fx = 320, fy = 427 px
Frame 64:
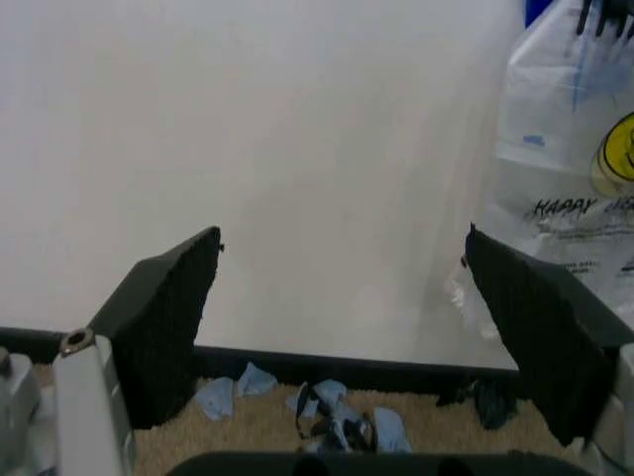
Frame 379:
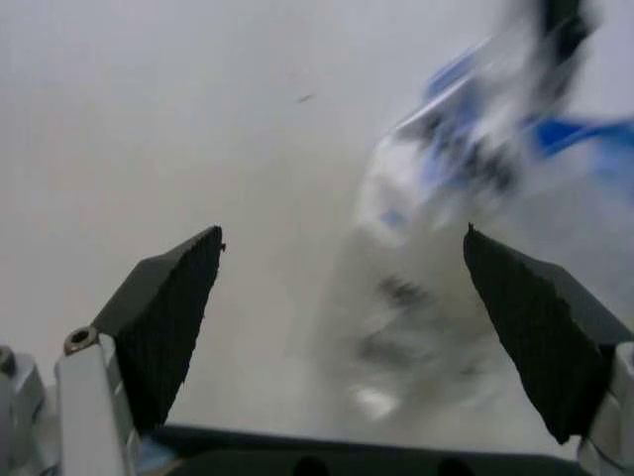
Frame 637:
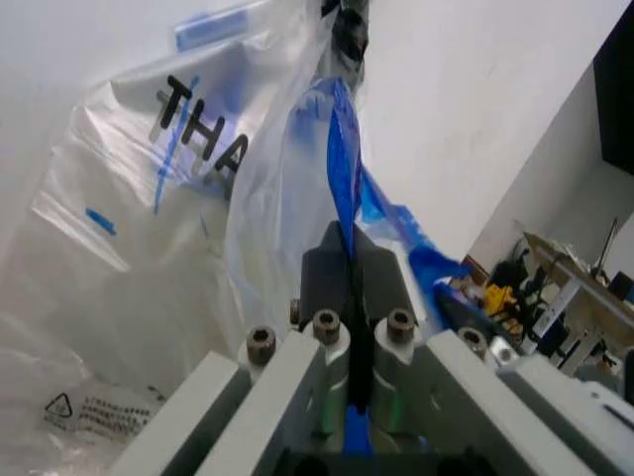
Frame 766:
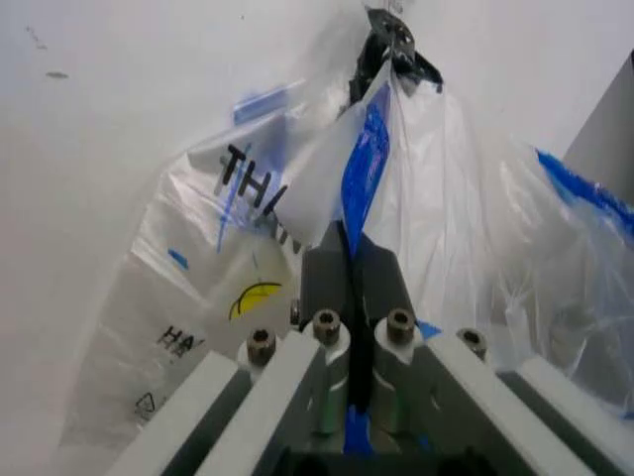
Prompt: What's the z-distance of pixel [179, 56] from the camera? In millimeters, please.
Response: 267mm

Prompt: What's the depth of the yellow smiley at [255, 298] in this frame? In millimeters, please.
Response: 328mm

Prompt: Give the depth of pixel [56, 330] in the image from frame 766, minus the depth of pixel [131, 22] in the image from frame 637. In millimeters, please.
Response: 89mm

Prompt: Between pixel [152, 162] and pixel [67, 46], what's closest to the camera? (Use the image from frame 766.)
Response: pixel [67, 46]

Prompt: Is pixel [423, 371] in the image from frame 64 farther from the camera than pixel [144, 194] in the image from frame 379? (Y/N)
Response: Y

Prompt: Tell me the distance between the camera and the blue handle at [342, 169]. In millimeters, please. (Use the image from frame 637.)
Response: 126mm

